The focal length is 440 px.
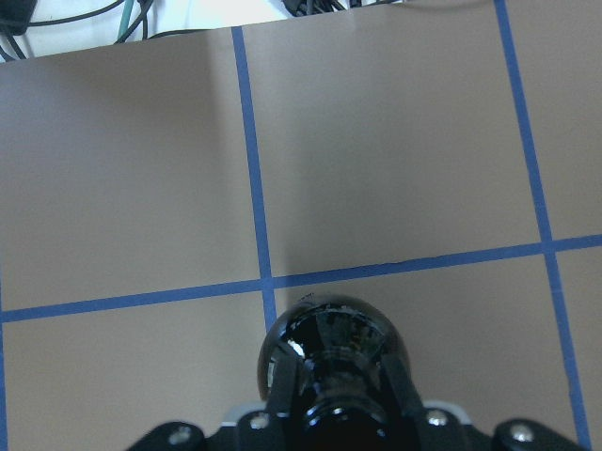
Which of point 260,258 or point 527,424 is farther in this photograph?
point 260,258

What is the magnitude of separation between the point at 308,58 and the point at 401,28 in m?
0.090

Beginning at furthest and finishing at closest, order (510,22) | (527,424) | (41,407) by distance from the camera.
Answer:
(510,22) > (41,407) > (527,424)

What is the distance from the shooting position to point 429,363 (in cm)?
36.1

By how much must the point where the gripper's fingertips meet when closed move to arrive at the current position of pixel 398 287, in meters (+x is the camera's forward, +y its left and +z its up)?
(0.210, -0.067, 0.005)

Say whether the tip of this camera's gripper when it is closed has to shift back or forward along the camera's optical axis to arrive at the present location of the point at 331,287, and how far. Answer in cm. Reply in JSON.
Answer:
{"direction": "forward", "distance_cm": 21.2}

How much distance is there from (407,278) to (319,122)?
15.8 cm

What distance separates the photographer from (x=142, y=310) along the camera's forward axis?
377 millimetres

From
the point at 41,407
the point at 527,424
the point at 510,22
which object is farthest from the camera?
the point at 510,22

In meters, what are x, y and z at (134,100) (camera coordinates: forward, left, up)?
(0.402, 0.157, 0.115)

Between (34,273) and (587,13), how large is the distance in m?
0.550

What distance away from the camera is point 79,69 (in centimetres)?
40.8

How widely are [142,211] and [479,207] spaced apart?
0.969 feet

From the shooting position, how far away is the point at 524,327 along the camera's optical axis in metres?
0.361

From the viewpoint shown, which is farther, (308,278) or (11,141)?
(11,141)

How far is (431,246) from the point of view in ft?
1.224

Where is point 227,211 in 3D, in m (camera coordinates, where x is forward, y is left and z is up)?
(0.385, 0.069, 0.011)

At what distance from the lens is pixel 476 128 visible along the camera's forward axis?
1.261 feet

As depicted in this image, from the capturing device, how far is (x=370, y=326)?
0.637ft

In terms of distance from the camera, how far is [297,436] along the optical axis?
120mm

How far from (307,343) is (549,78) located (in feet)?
1.144

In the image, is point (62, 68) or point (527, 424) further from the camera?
point (62, 68)

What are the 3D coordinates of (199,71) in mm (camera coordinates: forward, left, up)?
(402, 97, 142)

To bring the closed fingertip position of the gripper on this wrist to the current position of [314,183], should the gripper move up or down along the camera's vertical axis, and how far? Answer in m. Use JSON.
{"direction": "up", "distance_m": 0.095}

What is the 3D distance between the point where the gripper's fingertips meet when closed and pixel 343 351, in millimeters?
14

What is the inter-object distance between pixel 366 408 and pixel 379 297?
9.95 inches

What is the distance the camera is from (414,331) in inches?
14.36
